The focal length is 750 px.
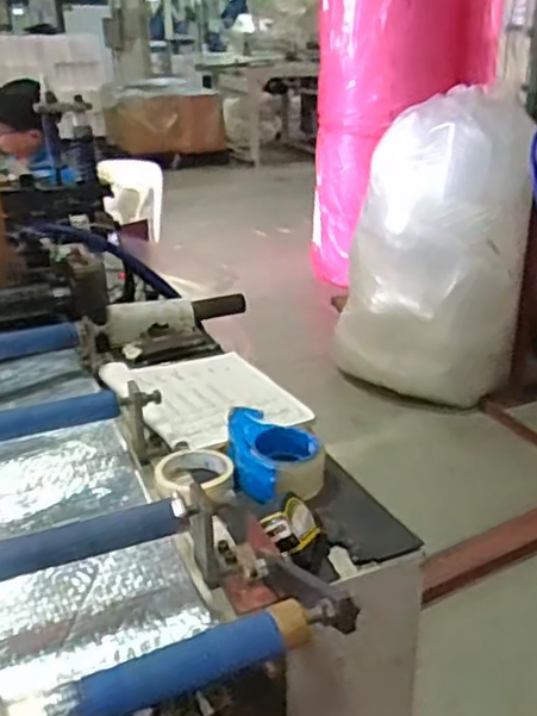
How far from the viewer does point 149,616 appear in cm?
70.5

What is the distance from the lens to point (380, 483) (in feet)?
8.218

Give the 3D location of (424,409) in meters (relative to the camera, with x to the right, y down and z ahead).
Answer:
(0.530, 0.174, 2.524)

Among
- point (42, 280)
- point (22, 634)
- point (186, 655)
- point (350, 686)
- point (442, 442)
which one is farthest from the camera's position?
point (442, 442)

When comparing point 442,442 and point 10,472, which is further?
point 442,442

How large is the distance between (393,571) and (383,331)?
6.068 feet

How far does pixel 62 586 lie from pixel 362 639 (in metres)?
0.329

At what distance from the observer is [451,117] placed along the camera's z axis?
2.430 m

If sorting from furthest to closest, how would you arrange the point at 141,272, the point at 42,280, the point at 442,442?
the point at 442,442, the point at 141,272, the point at 42,280

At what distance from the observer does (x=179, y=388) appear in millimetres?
1150

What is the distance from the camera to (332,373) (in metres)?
2.688

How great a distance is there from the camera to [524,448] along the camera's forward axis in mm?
2375

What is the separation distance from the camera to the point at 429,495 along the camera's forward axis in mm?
2475

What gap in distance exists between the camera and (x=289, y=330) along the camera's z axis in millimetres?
2666

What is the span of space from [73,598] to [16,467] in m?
0.268

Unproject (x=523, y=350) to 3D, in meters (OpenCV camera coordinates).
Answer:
(0.891, -0.025, 2.597)

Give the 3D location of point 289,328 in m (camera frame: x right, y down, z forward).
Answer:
(0.077, -0.104, 2.670)

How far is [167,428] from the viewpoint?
1.015 metres

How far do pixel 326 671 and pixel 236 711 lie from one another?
0.122 meters

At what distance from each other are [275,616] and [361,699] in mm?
359

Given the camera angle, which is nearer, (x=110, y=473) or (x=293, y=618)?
(x=293, y=618)

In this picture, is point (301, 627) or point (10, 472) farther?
point (10, 472)

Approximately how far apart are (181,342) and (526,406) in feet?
5.578
